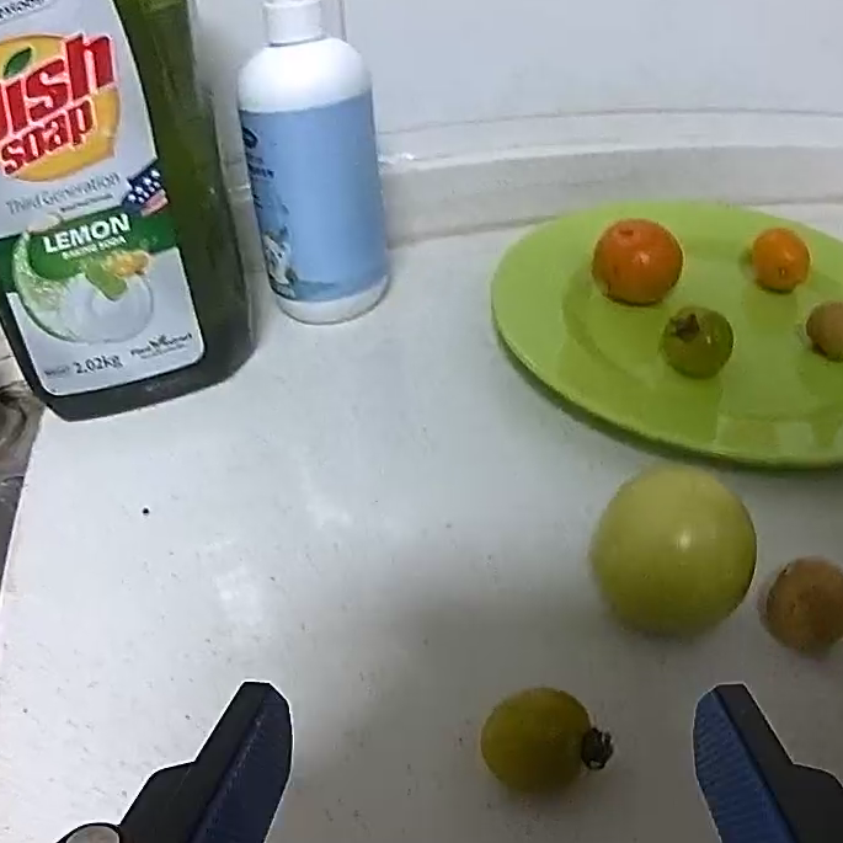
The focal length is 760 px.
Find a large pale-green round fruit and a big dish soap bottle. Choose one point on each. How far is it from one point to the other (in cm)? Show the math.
Large pale-green round fruit: pixel (675, 535), depth ≈ 20.4 cm
Big dish soap bottle: pixel (67, 96), depth ≈ 20.9 cm
Gap in the image plane ≈ 25.2 cm
Depth gap = 20.9 - 20.4 = 0.5 cm
Straight-line distance = √(gap in the image plane² + depth gap²) = √(25.2² + 0.5²) = 25.2 cm
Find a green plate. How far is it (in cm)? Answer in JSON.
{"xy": [778, 407], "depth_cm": 29.6}
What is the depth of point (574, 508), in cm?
26.5
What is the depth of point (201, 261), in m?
0.282
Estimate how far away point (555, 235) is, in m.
0.373
